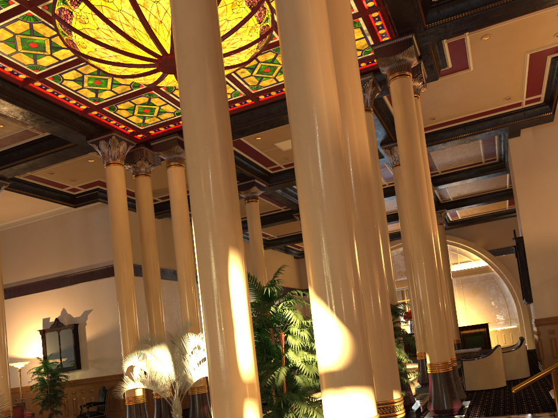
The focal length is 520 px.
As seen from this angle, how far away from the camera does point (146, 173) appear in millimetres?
11294

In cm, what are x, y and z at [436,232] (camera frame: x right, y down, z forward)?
(263, 39, 861)

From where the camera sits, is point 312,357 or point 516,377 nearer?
point 312,357

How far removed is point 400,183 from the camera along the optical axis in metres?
12.4

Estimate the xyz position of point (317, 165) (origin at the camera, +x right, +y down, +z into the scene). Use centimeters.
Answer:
(25, -27, 345)

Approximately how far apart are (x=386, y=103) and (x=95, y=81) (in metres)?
5.61

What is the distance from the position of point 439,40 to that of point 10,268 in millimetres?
13676

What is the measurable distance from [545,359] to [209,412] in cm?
805

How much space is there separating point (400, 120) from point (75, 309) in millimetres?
10884

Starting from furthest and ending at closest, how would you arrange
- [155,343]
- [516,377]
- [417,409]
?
[516,377] → [155,343] → [417,409]

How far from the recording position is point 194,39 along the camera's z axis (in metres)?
4.04

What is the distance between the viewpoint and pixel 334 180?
11.2ft

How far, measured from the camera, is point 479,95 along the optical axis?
1144 centimetres

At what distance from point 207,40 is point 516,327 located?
22021mm

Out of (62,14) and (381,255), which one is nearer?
(381,255)

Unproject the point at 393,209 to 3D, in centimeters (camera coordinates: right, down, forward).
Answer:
(440, 3, 2023)

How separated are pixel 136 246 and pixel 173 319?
2560mm

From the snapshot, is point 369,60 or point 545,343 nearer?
point 369,60

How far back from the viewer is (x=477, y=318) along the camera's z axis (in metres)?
22.8

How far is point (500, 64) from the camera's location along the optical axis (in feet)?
33.7

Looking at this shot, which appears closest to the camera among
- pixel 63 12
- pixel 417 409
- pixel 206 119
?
pixel 206 119

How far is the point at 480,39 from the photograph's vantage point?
937cm

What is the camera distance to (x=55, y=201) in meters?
14.0
